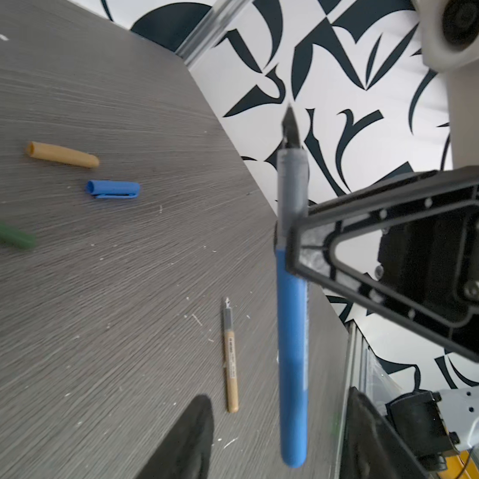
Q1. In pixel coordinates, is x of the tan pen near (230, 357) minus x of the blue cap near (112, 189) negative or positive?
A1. positive

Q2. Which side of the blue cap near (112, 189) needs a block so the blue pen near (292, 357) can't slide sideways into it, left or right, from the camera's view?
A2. right

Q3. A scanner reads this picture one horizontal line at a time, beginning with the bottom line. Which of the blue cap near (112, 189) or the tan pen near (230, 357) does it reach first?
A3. the tan pen

